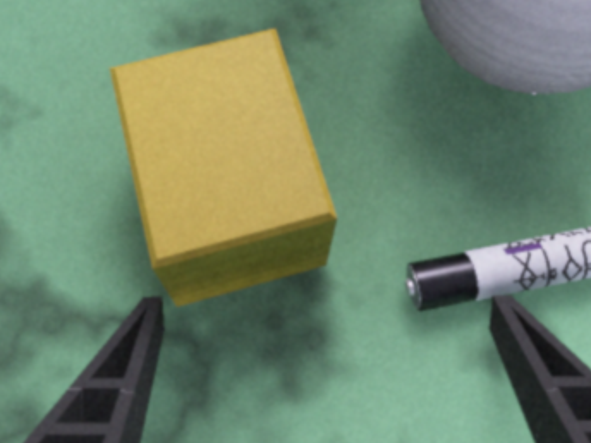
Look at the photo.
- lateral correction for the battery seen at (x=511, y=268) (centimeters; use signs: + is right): 3.9
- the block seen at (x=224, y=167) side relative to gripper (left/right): left
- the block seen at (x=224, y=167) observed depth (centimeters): 13.7
